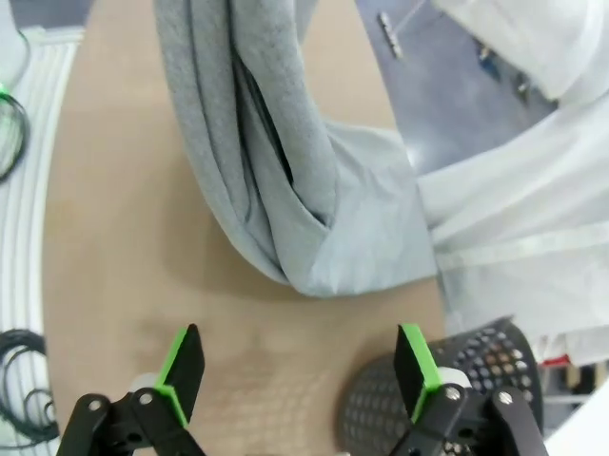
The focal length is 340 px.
<question>please estimate depth for the point at (264, 302)
Measure in inches. Format: JSON</question>
<answer>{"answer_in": 17.2}</answer>
<question>checking depth order, the point at (11, 247) or the point at (461, 296) nearer the camera? Format: JSON</question>
<answer>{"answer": "point at (11, 247)"}</answer>
<question>What is the depth separation between the point at (172, 326) and the point at (347, 161), the farther of the two (inches)? Format: JSON</question>
<answer>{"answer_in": 6.7}</answer>
<question>What's the camera's distance to the point at (467, 275) (inches)? Format: JSON</question>
<answer>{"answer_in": 22.2}</answer>
<question>In this picture, how far from the camera is the point at (63, 82) (inches)? Format: JSON</question>
<answer>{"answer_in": 20.7}</answer>
<question>How far is the point at (461, 296) from the point at (11, 247) (inches)? Format: JSON</question>
<answer>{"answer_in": 31.4}</answer>
